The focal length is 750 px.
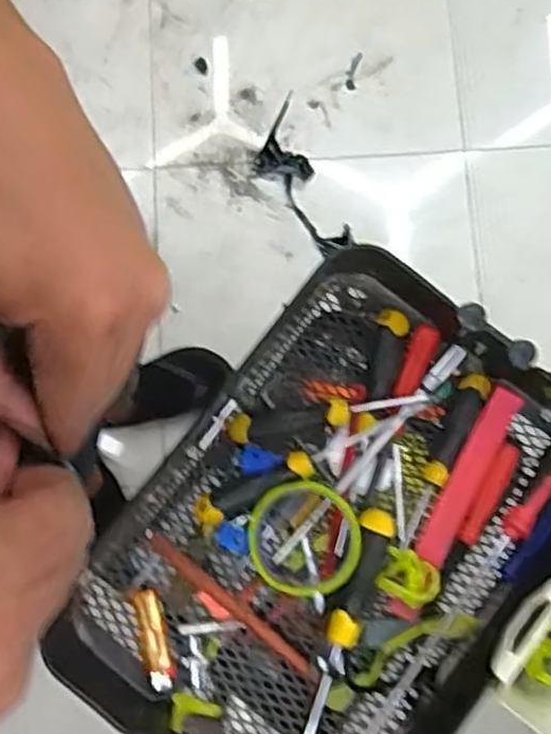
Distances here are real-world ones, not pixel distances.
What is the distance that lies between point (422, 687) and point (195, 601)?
20.3 centimetres

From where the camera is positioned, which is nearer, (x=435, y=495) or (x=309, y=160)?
(x=435, y=495)

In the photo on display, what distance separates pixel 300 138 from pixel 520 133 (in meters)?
0.575

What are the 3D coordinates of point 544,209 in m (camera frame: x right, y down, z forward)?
(0.507, -0.297, 1.399)

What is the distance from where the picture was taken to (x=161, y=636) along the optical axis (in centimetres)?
65.4

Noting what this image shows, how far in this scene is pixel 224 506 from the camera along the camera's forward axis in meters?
0.637

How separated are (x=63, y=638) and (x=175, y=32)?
4.059 ft

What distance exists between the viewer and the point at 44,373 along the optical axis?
0.239 metres

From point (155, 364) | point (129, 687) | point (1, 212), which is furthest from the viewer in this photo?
point (155, 364)

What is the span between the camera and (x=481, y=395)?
0.656 metres

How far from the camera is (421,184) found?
1.420 meters

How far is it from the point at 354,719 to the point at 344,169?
3.432ft

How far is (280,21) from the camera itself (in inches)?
58.86

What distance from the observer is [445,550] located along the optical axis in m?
0.648

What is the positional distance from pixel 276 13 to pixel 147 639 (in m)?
1.269

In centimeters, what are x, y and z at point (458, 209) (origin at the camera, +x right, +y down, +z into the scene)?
(34.7, -29.9, 141.0)

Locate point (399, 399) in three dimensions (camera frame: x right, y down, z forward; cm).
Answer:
(10.7, 2.8, 65.2)

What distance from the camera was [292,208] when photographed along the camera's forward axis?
1435 millimetres

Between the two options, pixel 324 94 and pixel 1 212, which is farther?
pixel 324 94

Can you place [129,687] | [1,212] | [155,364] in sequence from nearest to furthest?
1. [1,212]
2. [129,687]
3. [155,364]

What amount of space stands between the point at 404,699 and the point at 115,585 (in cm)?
26.5

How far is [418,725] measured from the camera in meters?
0.623
